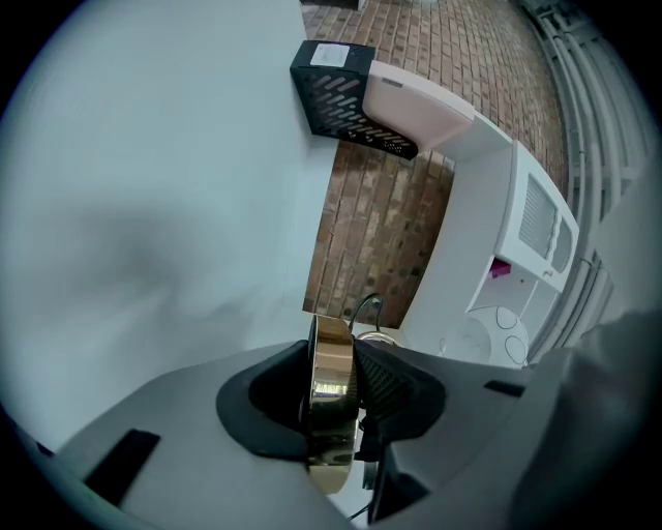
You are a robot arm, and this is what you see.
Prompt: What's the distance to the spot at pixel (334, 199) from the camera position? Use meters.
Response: 0.553 m.

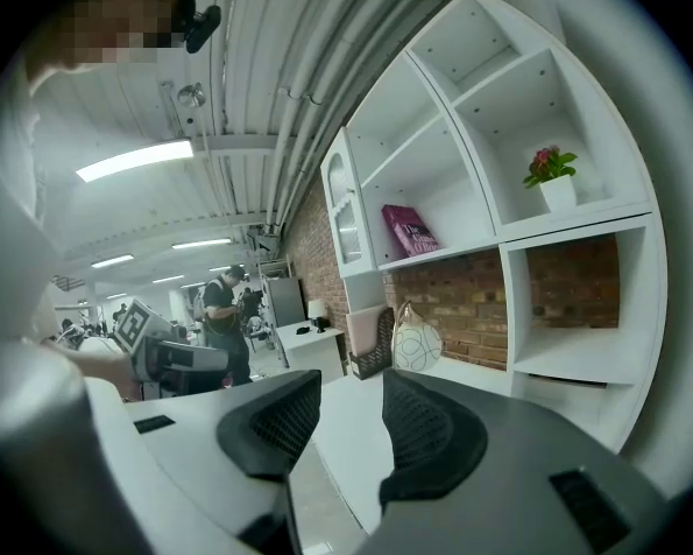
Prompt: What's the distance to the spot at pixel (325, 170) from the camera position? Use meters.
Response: 0.869 m.

